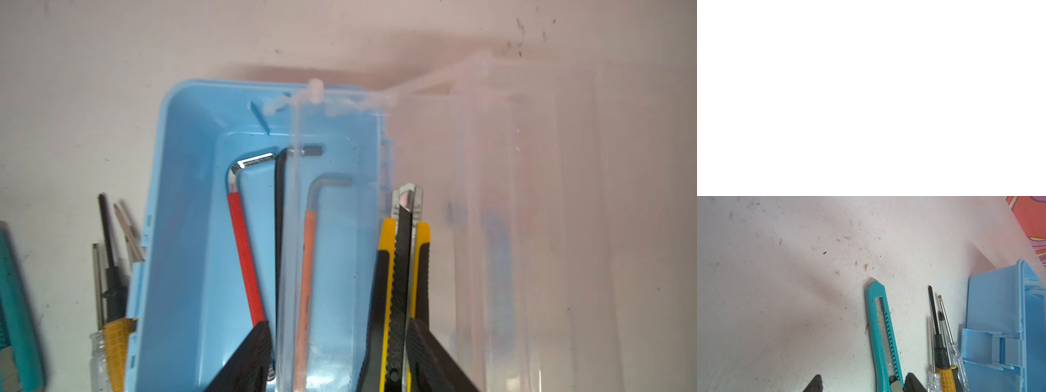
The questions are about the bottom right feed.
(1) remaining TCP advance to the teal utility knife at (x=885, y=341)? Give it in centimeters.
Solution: Moving straight along its axis, the tool tip reaches the level of the teal utility knife at (x=885, y=341) after 6.4 cm.
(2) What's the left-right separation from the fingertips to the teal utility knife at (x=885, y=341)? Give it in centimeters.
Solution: Measured left/right from the fingertips, the teal utility knife at (x=885, y=341) sits 2.7 cm right.
